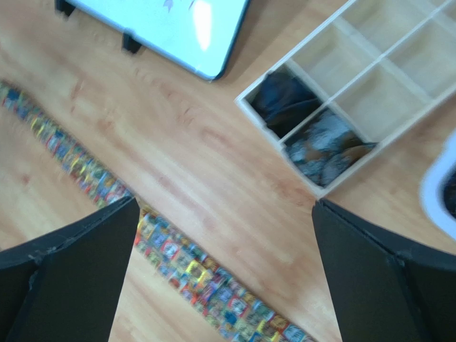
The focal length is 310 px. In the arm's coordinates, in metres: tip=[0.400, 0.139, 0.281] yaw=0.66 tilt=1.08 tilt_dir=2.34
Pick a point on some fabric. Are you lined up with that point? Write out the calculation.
Fabric: pixel (246, 322)
Where the gripper would land if lowered straight down: (266, 219)
Offset right in the image ~ -0.031 m
Offset up in the image ~ -0.131 m
Image right, in the arm's axes = (cos(yaw), sin(yaw)) = (cos(0.66), sin(0.66)) = (0.790, 0.613)
Image up, in the arm's axes = (-sin(yaw), cos(yaw)) = (-0.613, 0.790)
Move = offset right * image right + offset up * image up = -0.031 * (0.790, 0.613) + (-0.131) * (-0.613, 0.790) = (0.056, -0.122) m
New position = tip + move = (0.400, 0.139) + (0.056, -0.122) = (0.456, 0.017) m
Length of the move = sqrt(0.056**2 + (-0.122)**2) = 0.134 m
Lined up (within 0.02 m)? 0.134 >= 0.02, so no
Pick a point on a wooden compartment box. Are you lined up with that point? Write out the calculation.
Wooden compartment box: pixel (394, 52)
Where the gripper would land if lowered straight down: (266, 219)
Offset right in the image ~ 0.172 m
Offset up in the image ~ 0.207 m
Image right, in the arm's axes = (cos(yaw), sin(yaw)) = (cos(0.66), sin(0.66)) = (0.790, 0.613)
Image up, in the arm's axes = (-sin(yaw), cos(yaw)) = (-0.613, 0.790)
Move = offset right * image right + offset up * image up = 0.172 * (0.790, 0.613) + 0.207 * (-0.613, 0.790) = (0.009, 0.269) m
New position = tip + move = (0.400, 0.139) + (0.009, 0.269) = (0.409, 0.408) m
Length of the move = sqrt(0.009**2 + 0.269**2) = 0.269 m
Lined up (within 0.02 m)? 0.269 >= 0.02, so no
